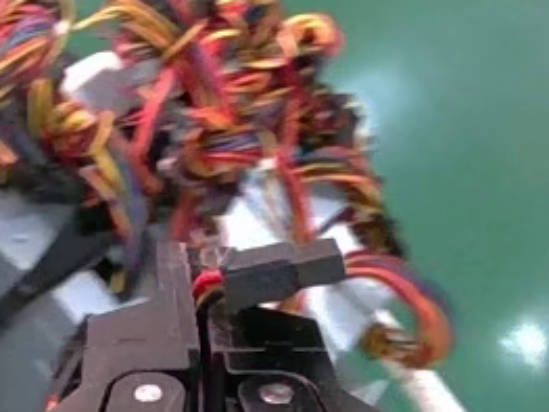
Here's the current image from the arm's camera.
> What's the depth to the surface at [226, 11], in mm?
562 mm
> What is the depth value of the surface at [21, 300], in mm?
448 mm
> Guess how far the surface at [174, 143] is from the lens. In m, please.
0.497 m
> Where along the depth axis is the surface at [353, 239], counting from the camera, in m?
0.619 m
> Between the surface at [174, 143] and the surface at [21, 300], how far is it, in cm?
12.0 cm
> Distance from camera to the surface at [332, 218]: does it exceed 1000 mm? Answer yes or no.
no
